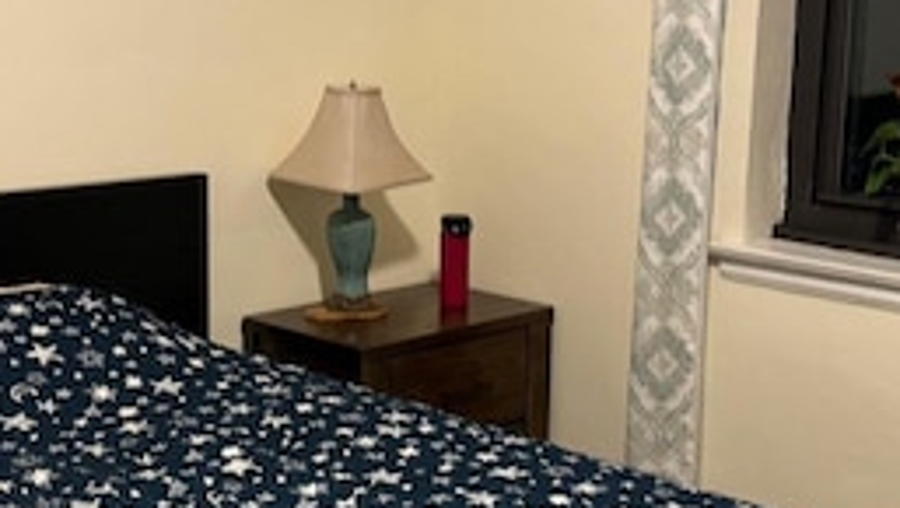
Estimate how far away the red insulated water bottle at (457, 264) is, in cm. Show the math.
Edges: (456, 213), (453, 317)
Actual size ≈ 22.8 cm
Size in pixels = sqrt((456 - 453)^2 + (317 - 213)^2) = 104 px
Focal length ≈ 1610 px
Distance from the camera = focal length * actual size / size in pixels = 1610 * 22.8 / 104 = 353.0 cm
